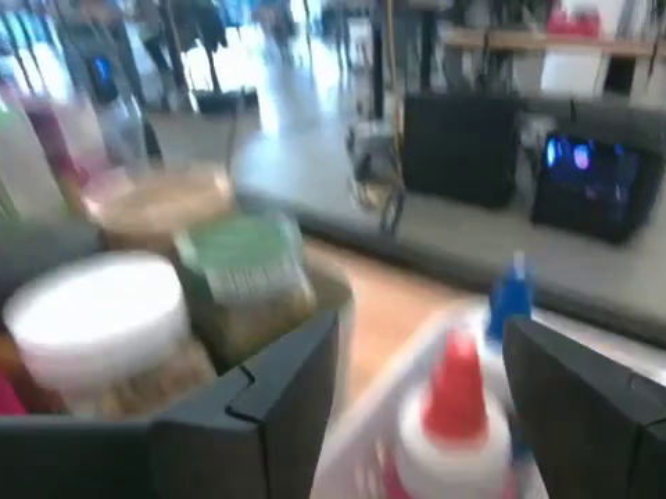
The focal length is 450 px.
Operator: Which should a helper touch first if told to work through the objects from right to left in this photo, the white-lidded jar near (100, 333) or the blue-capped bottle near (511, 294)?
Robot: The blue-capped bottle
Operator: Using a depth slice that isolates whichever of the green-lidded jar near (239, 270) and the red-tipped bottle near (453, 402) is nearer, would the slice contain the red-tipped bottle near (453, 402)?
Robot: Yes
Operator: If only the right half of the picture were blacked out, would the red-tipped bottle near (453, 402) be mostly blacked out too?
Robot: Yes
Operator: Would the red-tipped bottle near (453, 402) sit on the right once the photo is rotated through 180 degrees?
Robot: No
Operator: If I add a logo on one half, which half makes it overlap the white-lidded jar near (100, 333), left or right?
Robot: Left
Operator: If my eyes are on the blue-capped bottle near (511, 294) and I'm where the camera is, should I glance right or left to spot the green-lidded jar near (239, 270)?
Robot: Left
